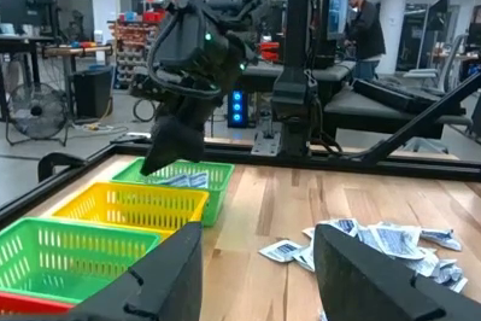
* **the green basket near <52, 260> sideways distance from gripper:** left: 19 centimeters
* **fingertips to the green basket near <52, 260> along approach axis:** 25 centimeters
